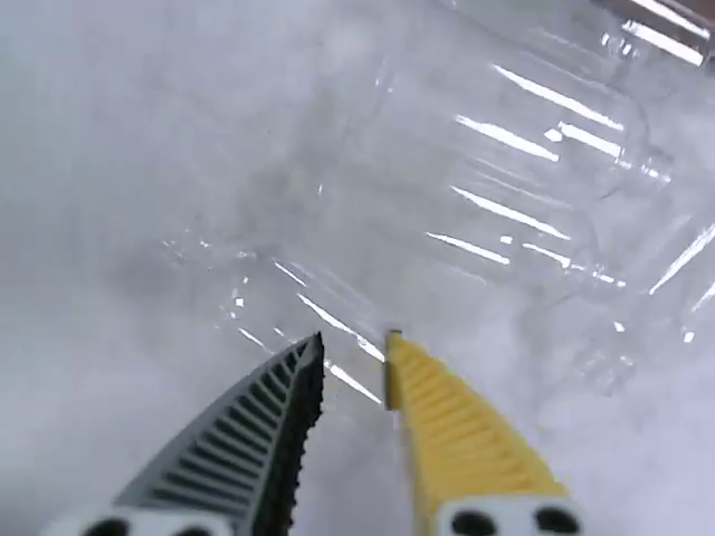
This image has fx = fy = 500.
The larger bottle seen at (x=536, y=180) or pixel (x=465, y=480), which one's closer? Pixel (x=465, y=480)
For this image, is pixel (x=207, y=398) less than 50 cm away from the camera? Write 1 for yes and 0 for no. 1
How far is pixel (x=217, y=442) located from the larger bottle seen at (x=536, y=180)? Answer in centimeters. 17.7 cm
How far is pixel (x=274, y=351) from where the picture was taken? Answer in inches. 7.5 in
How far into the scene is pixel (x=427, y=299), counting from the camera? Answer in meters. 0.205 m
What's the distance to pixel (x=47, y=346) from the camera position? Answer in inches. 6.9 in
